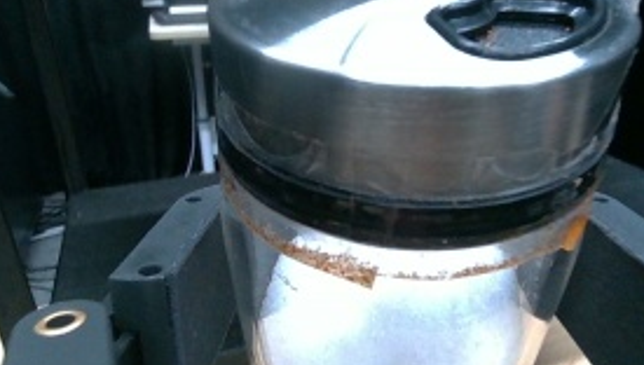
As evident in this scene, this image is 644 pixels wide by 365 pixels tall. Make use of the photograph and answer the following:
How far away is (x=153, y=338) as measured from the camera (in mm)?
74

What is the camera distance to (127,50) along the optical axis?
2078 mm

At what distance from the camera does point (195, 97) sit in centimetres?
204.9

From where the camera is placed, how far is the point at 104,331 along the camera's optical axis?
0.066 m

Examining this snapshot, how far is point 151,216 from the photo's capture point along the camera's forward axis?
41.1 centimetres

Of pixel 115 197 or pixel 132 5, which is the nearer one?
pixel 115 197

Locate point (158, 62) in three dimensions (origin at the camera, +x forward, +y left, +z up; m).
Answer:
(2.125, 0.673, 0.497)

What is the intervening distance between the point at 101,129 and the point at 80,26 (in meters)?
0.418

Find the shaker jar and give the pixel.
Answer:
[394,354]

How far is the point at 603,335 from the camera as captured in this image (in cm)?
8.3

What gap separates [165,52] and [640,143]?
1747 mm

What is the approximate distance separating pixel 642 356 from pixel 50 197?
2.473m

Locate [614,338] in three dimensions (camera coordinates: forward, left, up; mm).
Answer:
(80, -48, -25)

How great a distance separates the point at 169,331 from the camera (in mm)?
74

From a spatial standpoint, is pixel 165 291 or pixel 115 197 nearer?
pixel 165 291

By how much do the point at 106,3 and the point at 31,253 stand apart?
39.84 inches

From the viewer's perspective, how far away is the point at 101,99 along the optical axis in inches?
83.57
